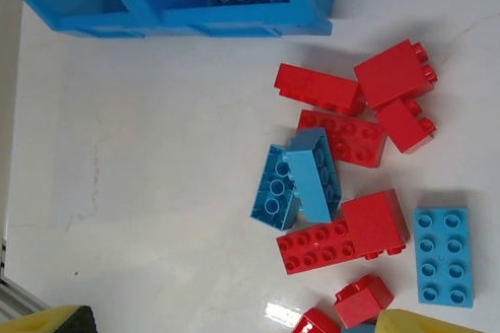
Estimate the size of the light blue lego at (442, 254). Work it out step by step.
Physical span ≈ 6.3 cm
Edges: (440, 208), (446, 305)
Span in pixels = sqrt((446 - 440)^2 + (305 - 208)^2) = 97 px
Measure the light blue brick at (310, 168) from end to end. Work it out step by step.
Physical span ≈ 6.9 cm
Edges: (300, 131), (326, 221)
Span in pixels = sqrt((326 - 300)^2 + (221 - 131)^2) = 94 px
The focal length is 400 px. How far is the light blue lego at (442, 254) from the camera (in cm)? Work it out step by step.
Depth = focal length * physical span / span in pixels = 400 * 6.3 / 97 = 26.0 cm
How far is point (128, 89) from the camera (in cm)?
44.5
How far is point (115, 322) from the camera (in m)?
0.472
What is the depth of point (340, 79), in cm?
27.9
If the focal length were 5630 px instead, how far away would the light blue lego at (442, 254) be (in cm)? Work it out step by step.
Depth = focal length * physical span / span in pixels = 5630 * 6.3 / 97 = 365.7 cm
